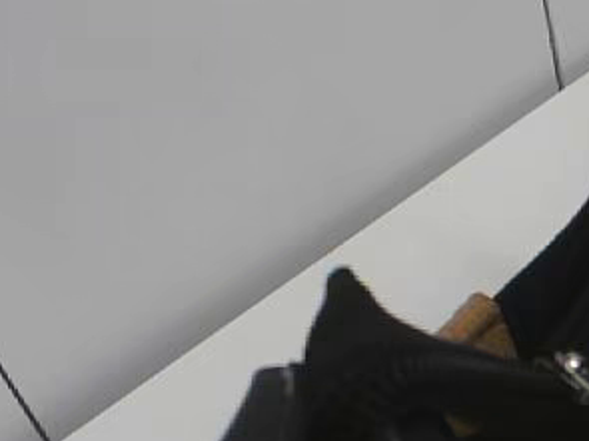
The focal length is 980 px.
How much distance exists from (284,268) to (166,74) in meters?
0.129

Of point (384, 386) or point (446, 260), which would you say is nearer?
point (384, 386)

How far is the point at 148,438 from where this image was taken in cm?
44.5

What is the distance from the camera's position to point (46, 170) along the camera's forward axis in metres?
0.402

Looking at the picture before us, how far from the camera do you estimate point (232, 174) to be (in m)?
0.457

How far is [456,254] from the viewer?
0.477 meters

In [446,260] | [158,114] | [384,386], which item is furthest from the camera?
[446,260]

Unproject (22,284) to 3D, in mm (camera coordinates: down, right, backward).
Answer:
(26, -113, -414)

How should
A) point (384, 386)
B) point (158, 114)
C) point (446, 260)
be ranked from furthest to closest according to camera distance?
point (446, 260) > point (158, 114) > point (384, 386)

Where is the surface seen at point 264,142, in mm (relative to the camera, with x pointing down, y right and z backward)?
(-37, -14, -462)

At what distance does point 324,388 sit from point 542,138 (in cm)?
45.1

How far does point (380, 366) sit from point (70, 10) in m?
0.305

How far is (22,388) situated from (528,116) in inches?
12.17

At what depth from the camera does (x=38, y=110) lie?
39.1cm

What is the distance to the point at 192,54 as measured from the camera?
42.2 centimetres

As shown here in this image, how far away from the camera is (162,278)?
0.457 metres

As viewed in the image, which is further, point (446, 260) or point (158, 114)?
point (446, 260)

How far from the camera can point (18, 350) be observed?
0.424 meters

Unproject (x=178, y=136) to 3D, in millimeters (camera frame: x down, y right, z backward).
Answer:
(-37, -51, -433)

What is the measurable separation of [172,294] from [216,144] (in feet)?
0.245

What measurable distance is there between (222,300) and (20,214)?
0.118 meters

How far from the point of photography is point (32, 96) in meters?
0.387
